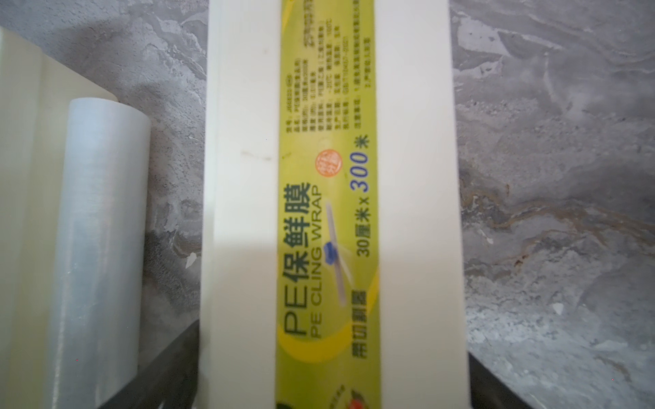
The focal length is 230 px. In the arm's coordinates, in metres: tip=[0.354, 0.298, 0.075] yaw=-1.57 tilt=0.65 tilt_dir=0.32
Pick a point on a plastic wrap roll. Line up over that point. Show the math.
Plastic wrap roll: at (99, 256)
Going straight down, the gripper lands at: (316, 332)
Error right in the image: about -0.153 m
Error up in the image: about 0.024 m
Image right, in the arm's axes = (cos(yaw), sin(yaw)) = (cos(-1.57), sin(-1.57)) = (0.001, -1.000)
Image up, in the arm's axes = (-sin(yaw), cos(yaw)) = (1.000, 0.001)
Move = error right * image right + error up * image up = -0.153 * (0.001, -1.000) + 0.024 * (1.000, 0.001) = (0.024, 0.153) m
Goal = tip + move = (0.354, 0.298) + (0.024, 0.153) = (0.378, 0.451) m
Distance to move = sqrt(0.024^2 + 0.153^2) = 0.155 m
Lined up to begin with (within 0.02 m)? 0.155 >= 0.02, so no
